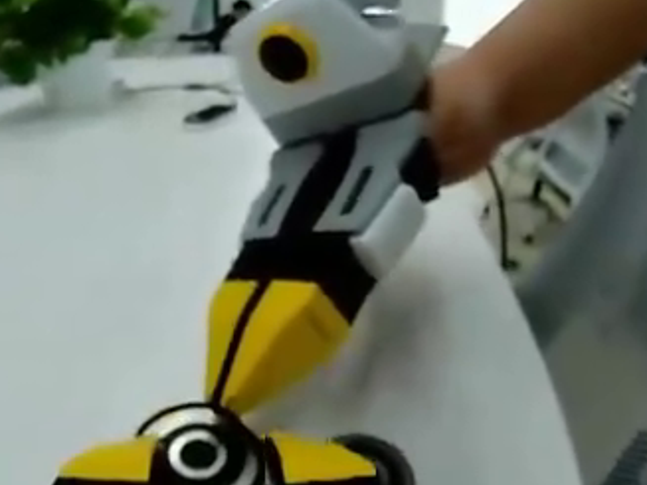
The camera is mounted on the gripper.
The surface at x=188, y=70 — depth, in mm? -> 1106 millimetres
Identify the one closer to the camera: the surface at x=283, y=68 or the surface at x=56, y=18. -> the surface at x=283, y=68
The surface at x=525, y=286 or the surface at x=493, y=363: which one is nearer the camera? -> the surface at x=493, y=363
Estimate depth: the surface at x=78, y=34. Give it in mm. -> 536 millimetres
